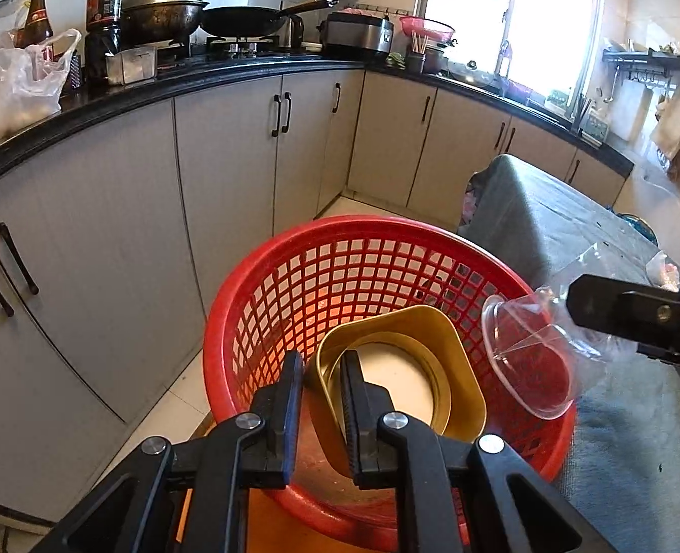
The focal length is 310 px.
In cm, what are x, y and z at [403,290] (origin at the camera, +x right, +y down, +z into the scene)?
(5.1, 1.1, 24.9)

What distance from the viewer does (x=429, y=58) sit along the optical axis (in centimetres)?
135.6

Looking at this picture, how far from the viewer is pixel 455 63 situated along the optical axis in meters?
1.496

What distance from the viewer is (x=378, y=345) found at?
130 millimetres

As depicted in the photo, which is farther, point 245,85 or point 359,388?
point 245,85

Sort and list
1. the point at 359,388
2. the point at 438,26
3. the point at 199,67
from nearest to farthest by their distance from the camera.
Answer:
the point at 359,388 → the point at 199,67 → the point at 438,26

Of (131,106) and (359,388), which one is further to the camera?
(131,106)

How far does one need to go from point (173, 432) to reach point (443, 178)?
5.050 feet

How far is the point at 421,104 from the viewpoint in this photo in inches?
50.34

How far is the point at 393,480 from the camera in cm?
6.3

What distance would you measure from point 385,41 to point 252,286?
5.128 ft

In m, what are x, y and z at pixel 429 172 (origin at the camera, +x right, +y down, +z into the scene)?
(0.456, -0.524, 1.466)

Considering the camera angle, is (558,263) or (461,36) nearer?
(558,263)

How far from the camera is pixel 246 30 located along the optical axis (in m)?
0.747

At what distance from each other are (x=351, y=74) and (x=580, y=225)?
1.164 m

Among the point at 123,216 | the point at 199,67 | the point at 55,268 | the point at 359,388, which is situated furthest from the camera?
the point at 199,67

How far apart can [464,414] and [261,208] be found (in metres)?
0.913

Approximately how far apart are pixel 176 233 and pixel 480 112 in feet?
4.407

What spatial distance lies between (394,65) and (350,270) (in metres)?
1.458

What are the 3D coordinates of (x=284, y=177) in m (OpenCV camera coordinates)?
(-0.181, -0.330, 0.991)

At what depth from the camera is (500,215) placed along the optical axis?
1.391 ft

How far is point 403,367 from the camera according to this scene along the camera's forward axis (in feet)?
0.416

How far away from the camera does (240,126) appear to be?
0.662m
